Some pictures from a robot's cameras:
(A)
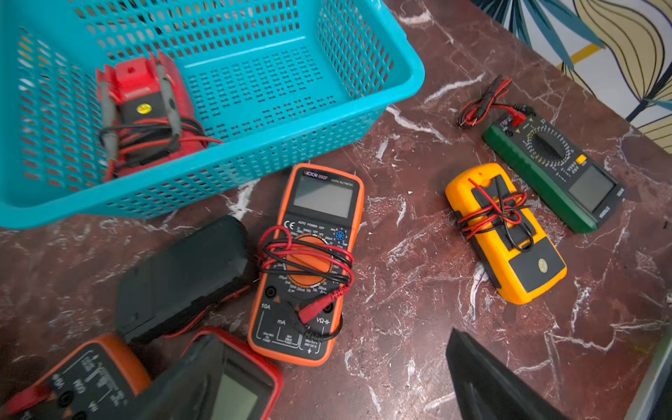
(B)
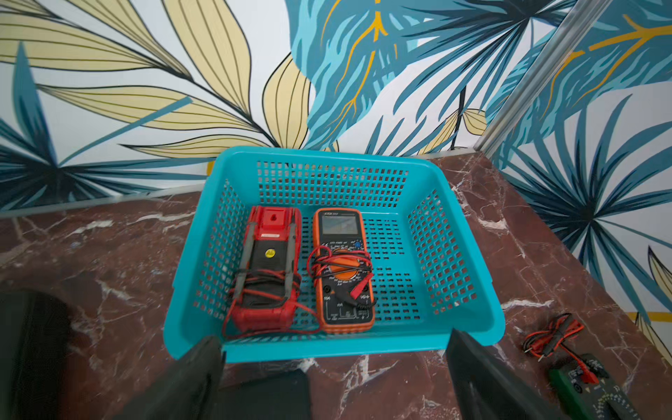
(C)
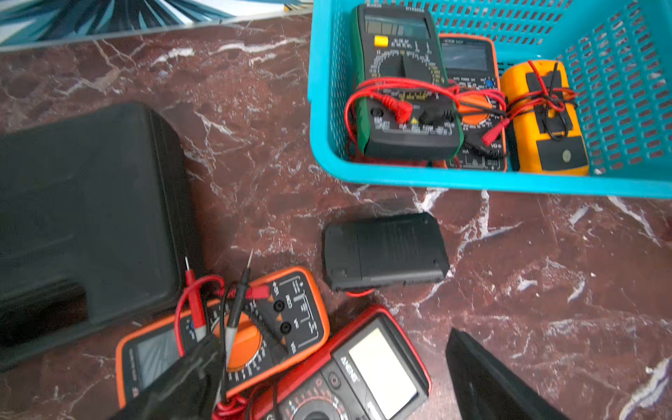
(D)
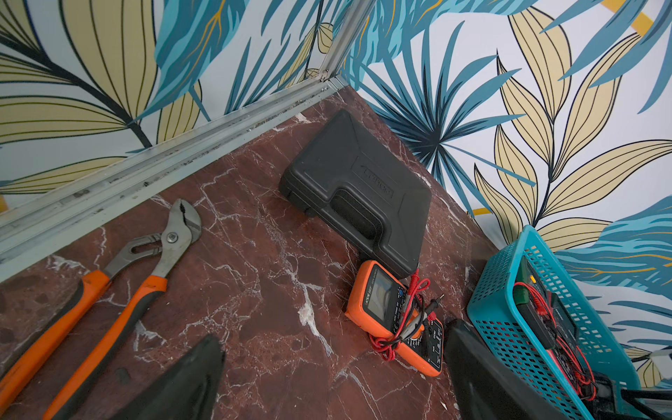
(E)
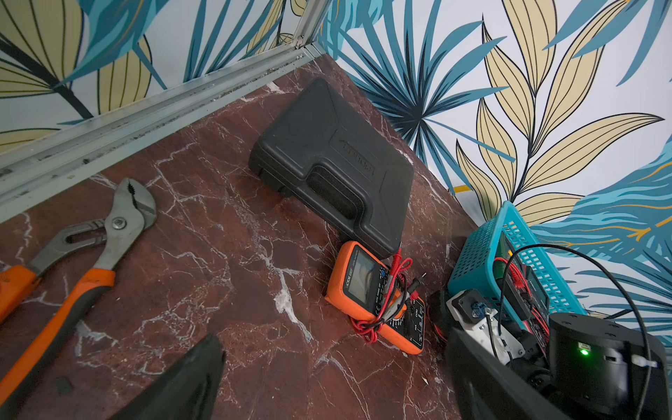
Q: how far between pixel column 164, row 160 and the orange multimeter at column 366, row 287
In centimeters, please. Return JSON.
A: {"answer_cm": 27.7}
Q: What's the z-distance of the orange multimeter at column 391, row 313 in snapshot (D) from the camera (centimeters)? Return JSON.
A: {"answer_cm": 31.4}
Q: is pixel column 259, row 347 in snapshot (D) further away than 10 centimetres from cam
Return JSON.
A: {"answer": true}
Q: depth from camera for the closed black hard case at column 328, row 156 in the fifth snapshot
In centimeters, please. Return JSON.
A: {"answer_cm": 31.8}
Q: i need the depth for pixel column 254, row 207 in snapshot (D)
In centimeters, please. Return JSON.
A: {"answer_cm": 32.5}
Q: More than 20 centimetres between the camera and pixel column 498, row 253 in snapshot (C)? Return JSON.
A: {"answer": true}
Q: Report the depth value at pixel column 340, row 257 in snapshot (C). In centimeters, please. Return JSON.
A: {"answer_cm": 22.8}
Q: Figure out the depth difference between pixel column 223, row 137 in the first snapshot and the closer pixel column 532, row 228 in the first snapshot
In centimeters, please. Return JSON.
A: {"answer_cm": 4.4}
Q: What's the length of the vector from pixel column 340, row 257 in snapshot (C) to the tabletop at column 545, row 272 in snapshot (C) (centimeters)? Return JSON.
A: {"answer_cm": 24.4}
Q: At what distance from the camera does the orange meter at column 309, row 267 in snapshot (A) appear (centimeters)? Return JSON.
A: {"answer_cm": 21.0}
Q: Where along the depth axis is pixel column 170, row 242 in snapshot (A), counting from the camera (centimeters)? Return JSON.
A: {"answer_cm": 25.5}
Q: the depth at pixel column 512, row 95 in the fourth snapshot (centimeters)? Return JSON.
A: {"answer_cm": 46.4}
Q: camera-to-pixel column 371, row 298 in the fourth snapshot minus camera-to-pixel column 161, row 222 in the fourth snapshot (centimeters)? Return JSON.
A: {"answer_cm": 4.4}
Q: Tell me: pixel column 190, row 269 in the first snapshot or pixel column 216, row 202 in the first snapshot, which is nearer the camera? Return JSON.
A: {"answer": "pixel column 190, row 269 in the first snapshot"}
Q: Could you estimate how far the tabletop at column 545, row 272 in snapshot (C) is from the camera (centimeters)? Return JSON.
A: {"answer_cm": 27.3}
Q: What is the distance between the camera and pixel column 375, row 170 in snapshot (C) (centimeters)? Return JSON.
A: {"answer_cm": 17.6}
